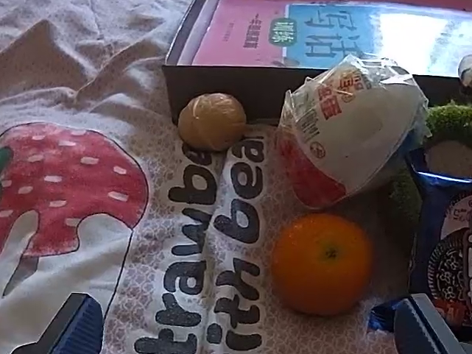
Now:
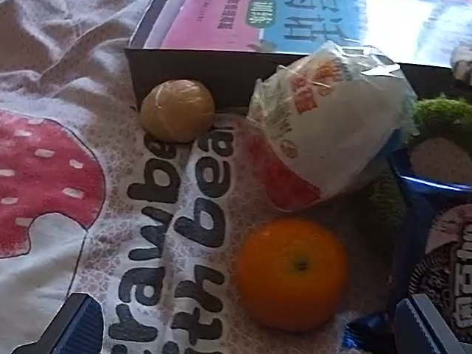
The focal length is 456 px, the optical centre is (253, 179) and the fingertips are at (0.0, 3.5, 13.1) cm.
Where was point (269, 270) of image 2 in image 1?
[302, 259]
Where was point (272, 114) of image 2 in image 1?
[302, 120]
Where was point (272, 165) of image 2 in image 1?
[302, 166]
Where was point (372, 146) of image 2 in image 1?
[390, 146]
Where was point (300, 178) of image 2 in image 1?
[328, 177]
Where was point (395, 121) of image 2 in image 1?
[410, 123]
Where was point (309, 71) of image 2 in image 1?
[333, 81]
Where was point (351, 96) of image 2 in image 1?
[371, 102]
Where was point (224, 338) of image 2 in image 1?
[262, 322]
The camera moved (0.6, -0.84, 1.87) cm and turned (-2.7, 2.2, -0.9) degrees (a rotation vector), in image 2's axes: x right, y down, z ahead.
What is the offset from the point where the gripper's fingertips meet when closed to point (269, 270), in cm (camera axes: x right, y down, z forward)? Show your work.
In image 1: (302, 259)
Lens distortion: small
Corrected for the turn = (302, 259) rotated by (2.7, -2.2, 0.9) degrees = (283, 237)
Parallax in y = 237 - 270 = -33 px
Pixels from centre = 237 - 179 = 58 px
Depth = (focal length · move down - pixels from centre · move ahead) / parallax = (456 · (-0.84) - 58 · 1.87) / (-33) = (-383.04 - 108.46) / (-33) = -491.5 / (-33) = 14.9 cm
Right of the camera = (x - centre x) · depth / focal length = (269 - 253) · 14.9 / 456 = 0.5 cm
Down from the camera = (y - centre y) · depth / focal length = (270 - 179) · 14.9 / 456 = 3.0 cm
Offset = (right, down, depth) - fingertips = (0.5, 3.0, 14.9) - (0.0, 3.5, 13.1) = (0.5, -0.5, 1.8) cm
Between the fingers? no
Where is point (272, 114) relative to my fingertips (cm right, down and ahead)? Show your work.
In image 1: (302, 120)
Lens distortion: small
Corrected for the turn = (302, 120) rotated by (2.7, -2.2, 0.9) degrees = (286, 99)
Parallax in y = 99 - 114 = -15 px
Pixels from centre = 99 - 179 = -80 px
Depth = (focal length · move down - pixels from centre · move ahead) / parallax = (456 · (-0.84) - (-80) · 1.87) / (-15) = (-383.04 - (-149.6)) / (-15) = -233.44 / (-15) = 15.6 cm
Right of the camera = (x - centre x) · depth / focal length = (272 - 253) · 15.6 / 456 = 0.6 cm
Down from the camera = (y - centre y) · depth / focal length = (114 - 179) · 15.6 / 456 = -2.2 cm
Offset = (right, down, depth) - fingertips = (0.6, -2.2, 15.6) - (0.0, 3.5, 13.1) = (0.6, -5.7, 2.5) cm
Between the fingers? no
